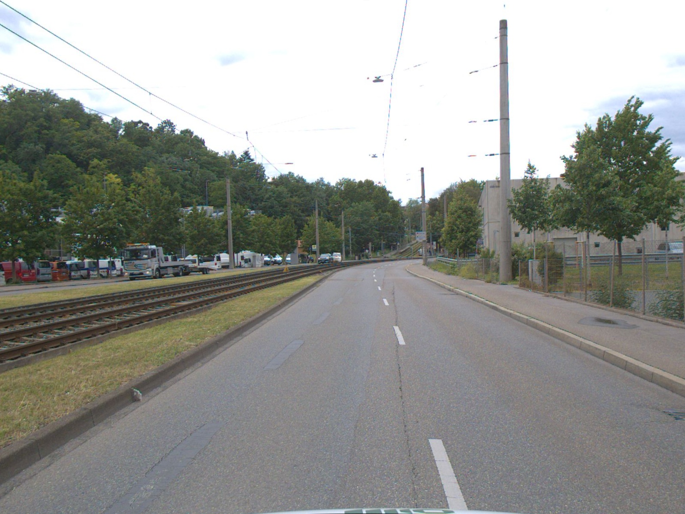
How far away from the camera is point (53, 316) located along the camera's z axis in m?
18.5

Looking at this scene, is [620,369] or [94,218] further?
[94,218]

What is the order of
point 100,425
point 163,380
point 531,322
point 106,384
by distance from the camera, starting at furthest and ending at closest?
point 531,322, point 163,380, point 106,384, point 100,425

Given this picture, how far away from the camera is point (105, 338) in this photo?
1233 cm

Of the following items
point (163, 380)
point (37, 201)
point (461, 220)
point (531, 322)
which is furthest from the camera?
point (461, 220)

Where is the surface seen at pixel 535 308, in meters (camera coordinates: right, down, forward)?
(5.00, 1.26, 17.74)

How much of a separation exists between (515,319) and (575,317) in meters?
1.42

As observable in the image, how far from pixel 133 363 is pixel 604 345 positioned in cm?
702

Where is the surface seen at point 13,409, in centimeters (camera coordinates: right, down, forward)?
(-309, 136, 660)

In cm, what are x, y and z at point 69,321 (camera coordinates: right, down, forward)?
(-627, 141, 1613)

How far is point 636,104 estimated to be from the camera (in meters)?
34.8

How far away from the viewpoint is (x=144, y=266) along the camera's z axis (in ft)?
179

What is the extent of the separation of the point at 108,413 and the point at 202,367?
2982mm

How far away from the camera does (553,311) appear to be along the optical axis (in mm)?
16720

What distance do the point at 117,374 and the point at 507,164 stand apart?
1118 inches

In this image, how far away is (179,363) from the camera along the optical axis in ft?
29.2

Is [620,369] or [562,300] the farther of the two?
[562,300]

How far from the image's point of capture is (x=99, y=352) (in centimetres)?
1046

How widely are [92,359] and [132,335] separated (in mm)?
3010

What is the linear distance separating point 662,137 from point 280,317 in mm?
25913

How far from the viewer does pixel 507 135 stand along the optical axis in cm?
3402

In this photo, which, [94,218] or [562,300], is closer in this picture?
[562,300]

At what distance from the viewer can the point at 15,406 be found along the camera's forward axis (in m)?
6.67
